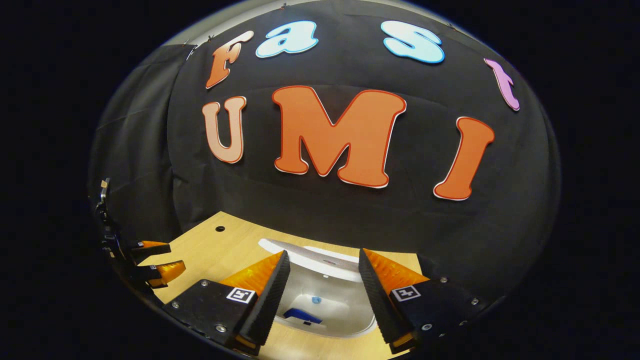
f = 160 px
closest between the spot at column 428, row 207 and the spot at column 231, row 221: the spot at column 428, row 207
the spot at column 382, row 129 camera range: 355 mm
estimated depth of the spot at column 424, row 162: 363 mm
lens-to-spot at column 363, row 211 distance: 501 mm
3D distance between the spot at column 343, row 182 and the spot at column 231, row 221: 652 mm
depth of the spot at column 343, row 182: 465 mm
